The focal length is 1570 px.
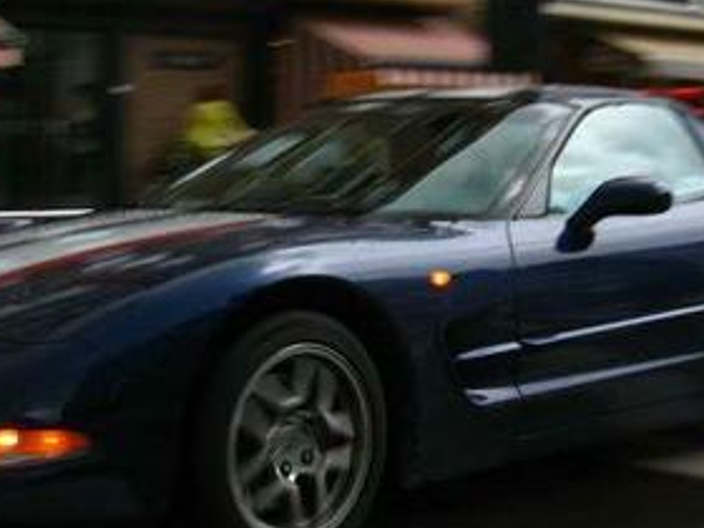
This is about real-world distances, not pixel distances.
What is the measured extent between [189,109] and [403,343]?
16.8 metres

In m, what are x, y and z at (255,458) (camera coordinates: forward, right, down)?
(4.14, -0.25, 0.51)

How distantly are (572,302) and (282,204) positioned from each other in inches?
37.8

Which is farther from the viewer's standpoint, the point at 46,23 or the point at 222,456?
the point at 46,23

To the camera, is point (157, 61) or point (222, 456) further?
point (157, 61)

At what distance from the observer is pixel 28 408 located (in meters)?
3.68

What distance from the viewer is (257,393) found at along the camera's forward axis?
13.6 feet

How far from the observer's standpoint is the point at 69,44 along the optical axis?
20.0m

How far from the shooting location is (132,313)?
3859 mm

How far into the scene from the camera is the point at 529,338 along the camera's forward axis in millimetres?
4796

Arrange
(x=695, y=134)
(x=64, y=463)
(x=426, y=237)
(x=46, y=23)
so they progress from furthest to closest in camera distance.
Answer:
(x=46, y=23)
(x=695, y=134)
(x=426, y=237)
(x=64, y=463)

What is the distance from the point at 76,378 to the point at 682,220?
2595mm

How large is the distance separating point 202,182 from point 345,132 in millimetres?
539

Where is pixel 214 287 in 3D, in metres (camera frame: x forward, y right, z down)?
(4.02, -0.35, 0.06)

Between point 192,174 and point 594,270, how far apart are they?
1.57m

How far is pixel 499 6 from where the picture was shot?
1705 cm

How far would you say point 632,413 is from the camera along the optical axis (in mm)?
5202

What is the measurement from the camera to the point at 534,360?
4.81 meters

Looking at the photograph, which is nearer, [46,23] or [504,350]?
[504,350]

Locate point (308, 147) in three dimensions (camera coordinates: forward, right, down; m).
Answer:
(5.53, -0.16, -0.41)

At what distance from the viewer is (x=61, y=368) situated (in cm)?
373

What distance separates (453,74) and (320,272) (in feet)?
58.2

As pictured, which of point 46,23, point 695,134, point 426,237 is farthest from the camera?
point 46,23
